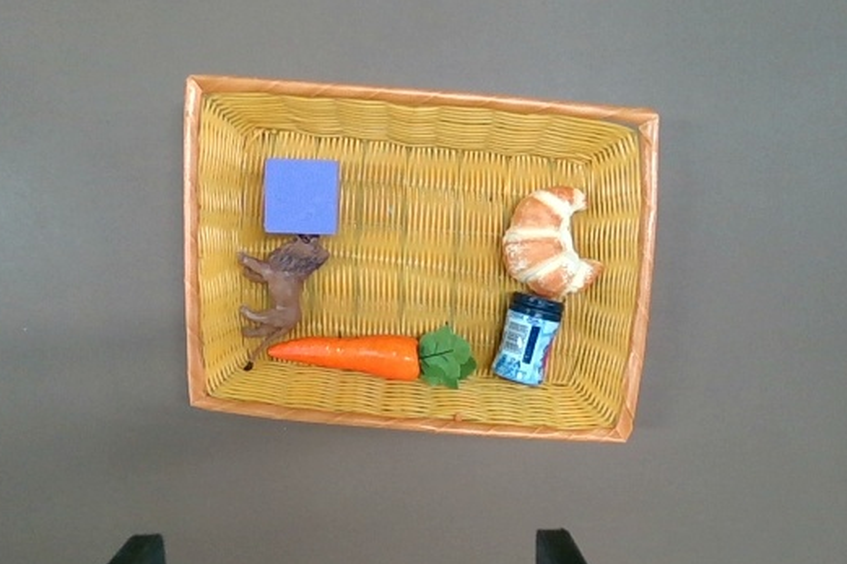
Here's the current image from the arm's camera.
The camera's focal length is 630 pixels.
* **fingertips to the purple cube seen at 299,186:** 39.3 centimeters.
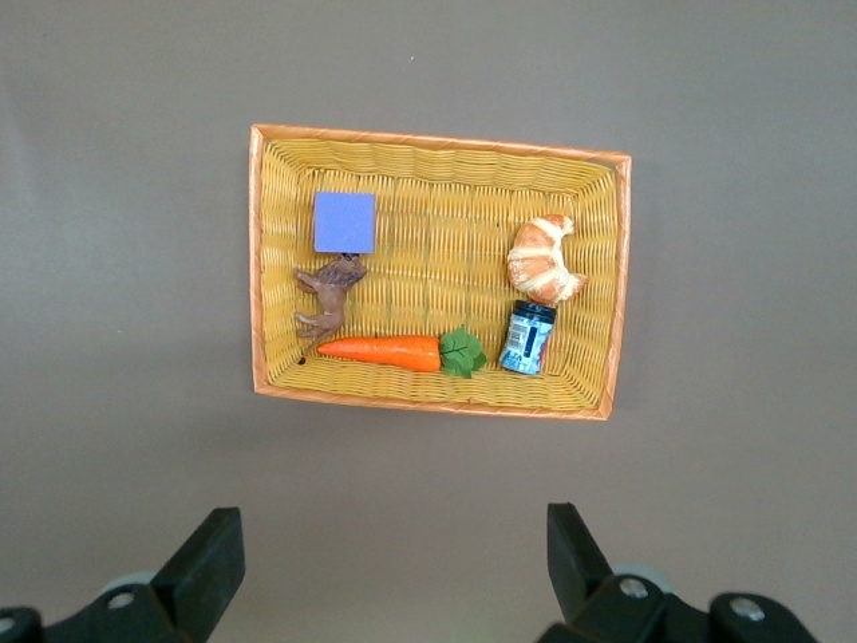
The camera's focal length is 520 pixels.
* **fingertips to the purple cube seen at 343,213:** 40.8 centimeters.
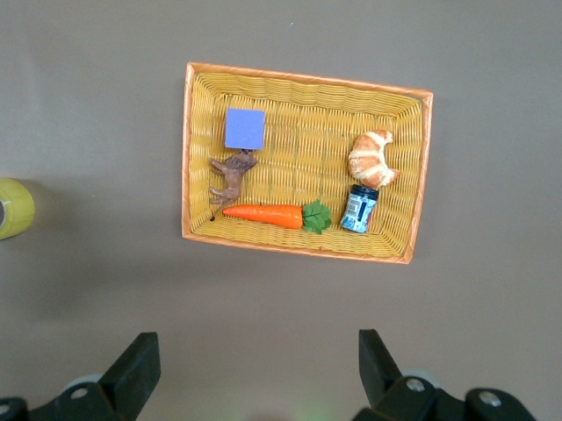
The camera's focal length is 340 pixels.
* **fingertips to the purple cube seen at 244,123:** 41.9 centimeters.
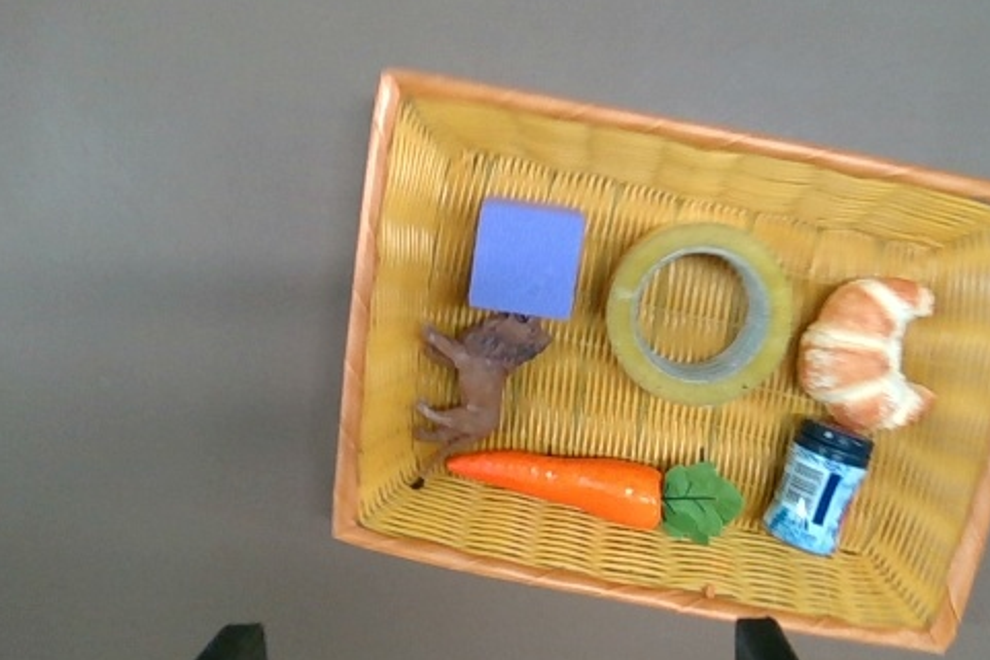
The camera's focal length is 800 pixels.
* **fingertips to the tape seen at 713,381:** 33.8 centimeters.
